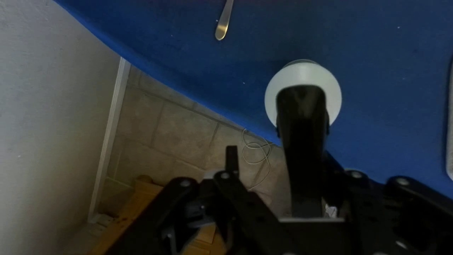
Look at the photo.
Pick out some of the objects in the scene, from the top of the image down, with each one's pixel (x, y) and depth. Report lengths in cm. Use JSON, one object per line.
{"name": "metal spoon", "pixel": [220, 32], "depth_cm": 33.6}
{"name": "white cable", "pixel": [251, 145], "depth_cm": 136.6}
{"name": "wooden chair", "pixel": [208, 242], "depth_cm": 141.0}

